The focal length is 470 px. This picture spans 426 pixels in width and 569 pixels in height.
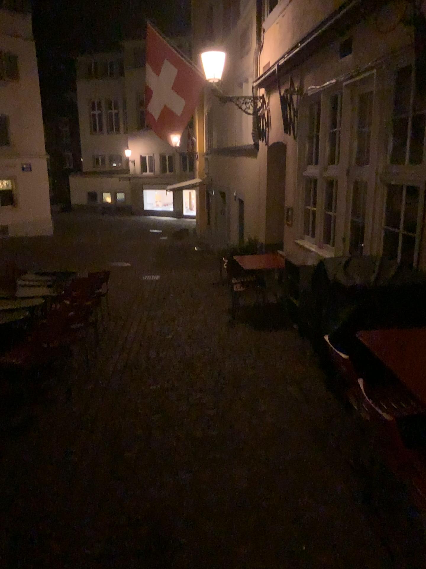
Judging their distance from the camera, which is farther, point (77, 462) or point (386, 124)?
point (386, 124)

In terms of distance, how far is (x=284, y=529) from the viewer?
2.25 metres

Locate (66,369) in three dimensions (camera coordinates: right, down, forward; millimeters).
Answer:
(-1370, 853, 4445)

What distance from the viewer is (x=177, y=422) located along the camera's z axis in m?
3.40

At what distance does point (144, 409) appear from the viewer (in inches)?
144

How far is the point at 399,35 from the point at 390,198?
144 cm

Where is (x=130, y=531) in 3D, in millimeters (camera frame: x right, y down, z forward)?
(-389, 1211, 2264)

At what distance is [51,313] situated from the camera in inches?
145

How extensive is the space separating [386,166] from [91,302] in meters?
3.19

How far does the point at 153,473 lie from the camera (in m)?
2.77

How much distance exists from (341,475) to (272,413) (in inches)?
34.3

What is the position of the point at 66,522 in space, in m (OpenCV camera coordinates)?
(-0.73, 1.22, 2.36)

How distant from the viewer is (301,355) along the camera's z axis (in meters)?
4.78

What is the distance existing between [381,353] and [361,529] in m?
0.87

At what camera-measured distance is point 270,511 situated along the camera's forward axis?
2.38 m

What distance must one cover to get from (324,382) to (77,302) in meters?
2.40

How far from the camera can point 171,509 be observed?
243 centimetres

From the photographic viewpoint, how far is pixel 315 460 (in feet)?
9.31

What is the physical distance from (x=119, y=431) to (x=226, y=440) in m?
0.77
